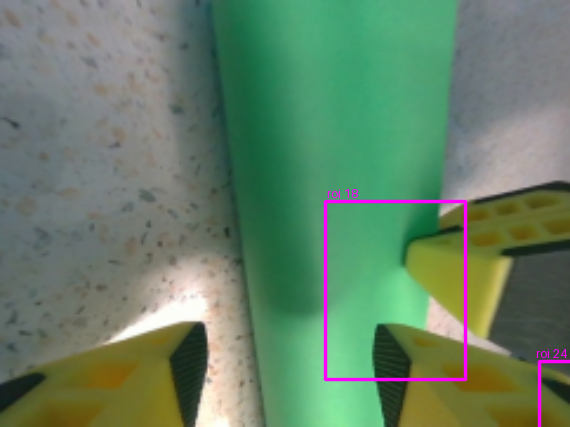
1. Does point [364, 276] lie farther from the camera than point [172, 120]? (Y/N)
Y
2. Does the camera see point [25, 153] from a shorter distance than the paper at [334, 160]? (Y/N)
Y
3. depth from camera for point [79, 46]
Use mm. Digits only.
83
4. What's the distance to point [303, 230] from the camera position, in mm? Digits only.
107
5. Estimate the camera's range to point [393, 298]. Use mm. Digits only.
142
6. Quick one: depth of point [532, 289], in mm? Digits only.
112
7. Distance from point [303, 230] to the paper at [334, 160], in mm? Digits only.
23
